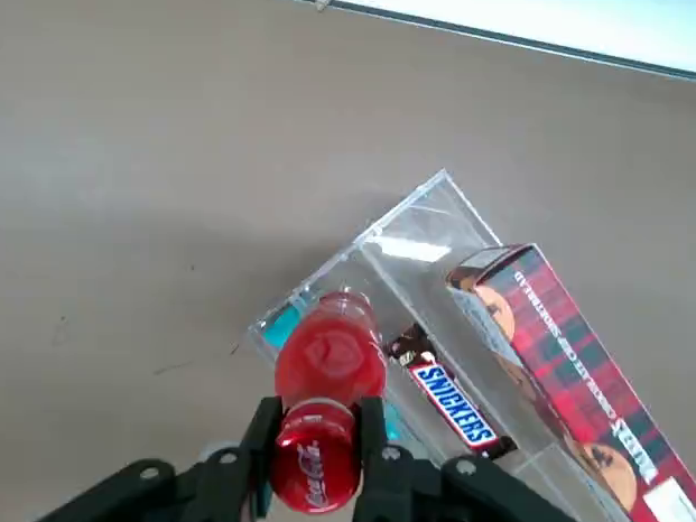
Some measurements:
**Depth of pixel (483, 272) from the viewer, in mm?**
234mm.

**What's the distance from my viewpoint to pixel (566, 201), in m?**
0.462m.

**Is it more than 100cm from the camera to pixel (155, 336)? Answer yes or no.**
No.

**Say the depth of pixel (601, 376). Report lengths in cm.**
22.8cm.

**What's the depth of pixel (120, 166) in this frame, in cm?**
46.8cm.

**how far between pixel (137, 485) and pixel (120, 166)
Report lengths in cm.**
44.8cm.

